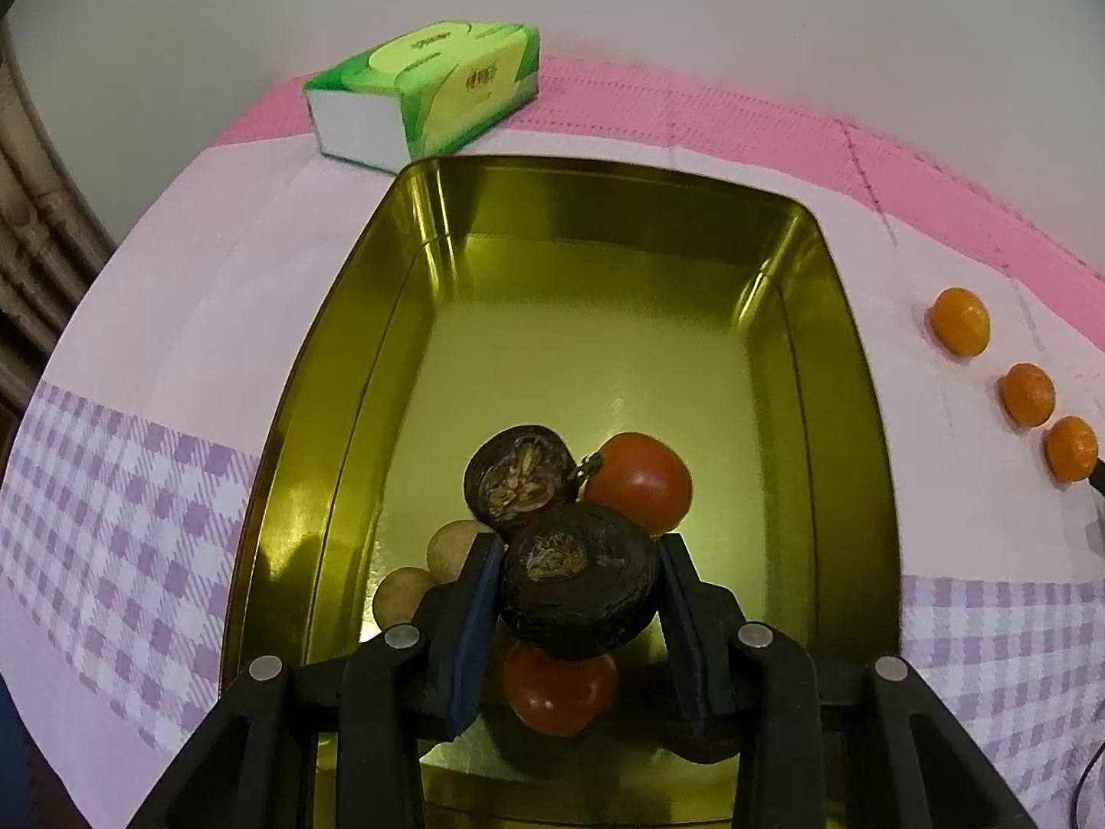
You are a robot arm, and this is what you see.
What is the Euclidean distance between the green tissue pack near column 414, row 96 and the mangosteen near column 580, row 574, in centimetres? 23.9 centimetres
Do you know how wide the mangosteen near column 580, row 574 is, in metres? 0.037 metres
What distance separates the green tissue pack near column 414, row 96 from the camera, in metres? 0.191 metres
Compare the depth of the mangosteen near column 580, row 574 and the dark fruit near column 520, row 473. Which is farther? the dark fruit
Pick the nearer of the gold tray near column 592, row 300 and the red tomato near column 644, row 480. the red tomato
